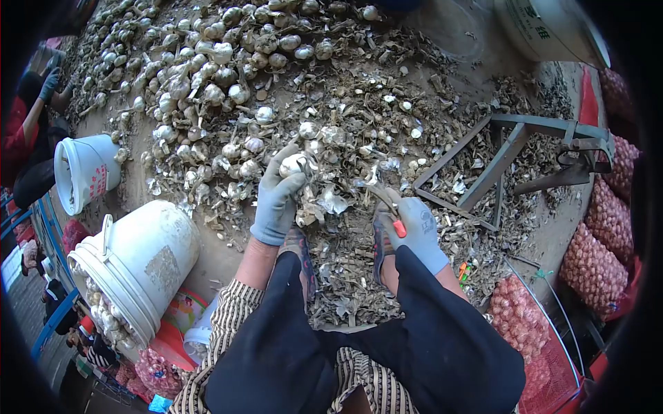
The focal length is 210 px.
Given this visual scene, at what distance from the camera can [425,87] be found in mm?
421

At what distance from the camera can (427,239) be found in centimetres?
33.8

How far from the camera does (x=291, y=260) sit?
1.210 feet

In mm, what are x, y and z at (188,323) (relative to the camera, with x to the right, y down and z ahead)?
(-486, 424, 574)

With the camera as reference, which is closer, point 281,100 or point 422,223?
point 422,223

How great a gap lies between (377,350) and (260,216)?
12.00 inches

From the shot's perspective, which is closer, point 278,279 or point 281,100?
point 278,279

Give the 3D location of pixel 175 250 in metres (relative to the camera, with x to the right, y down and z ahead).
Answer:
(-0.400, 0.118, 0.470)

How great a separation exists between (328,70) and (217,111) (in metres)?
0.285

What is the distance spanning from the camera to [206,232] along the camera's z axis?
0.595m

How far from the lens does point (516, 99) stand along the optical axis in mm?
359

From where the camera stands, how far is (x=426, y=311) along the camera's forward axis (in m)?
0.242

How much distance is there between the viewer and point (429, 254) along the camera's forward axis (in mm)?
333

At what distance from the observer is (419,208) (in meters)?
0.363

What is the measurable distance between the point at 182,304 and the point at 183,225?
14.18 inches

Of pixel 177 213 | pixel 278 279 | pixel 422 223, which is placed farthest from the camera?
pixel 177 213

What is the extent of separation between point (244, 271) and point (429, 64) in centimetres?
61.8

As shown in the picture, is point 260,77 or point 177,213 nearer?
point 260,77

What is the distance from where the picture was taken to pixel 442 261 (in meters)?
0.343

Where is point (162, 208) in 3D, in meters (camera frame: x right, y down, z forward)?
(-0.481, 0.004, 0.509)

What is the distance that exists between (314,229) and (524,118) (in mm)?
590

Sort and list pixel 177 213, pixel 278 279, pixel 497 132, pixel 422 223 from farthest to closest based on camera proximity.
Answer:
pixel 177 213, pixel 497 132, pixel 422 223, pixel 278 279

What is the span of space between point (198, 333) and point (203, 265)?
0.287m
